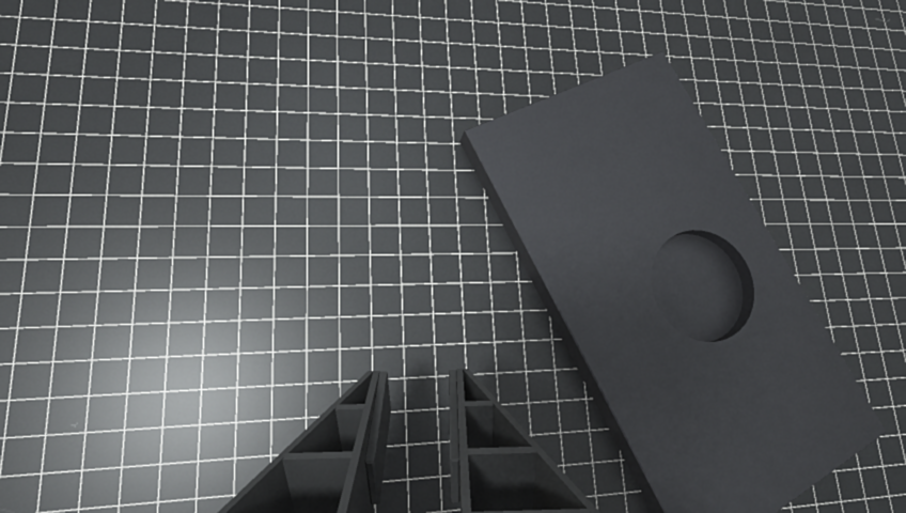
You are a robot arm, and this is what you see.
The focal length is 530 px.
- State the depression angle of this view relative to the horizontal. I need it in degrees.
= 74
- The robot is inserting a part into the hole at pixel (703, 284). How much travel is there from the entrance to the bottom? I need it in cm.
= 0.7
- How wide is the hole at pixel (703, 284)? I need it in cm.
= 4.7
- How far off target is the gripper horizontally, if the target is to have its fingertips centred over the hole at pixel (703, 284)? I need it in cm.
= 12.7
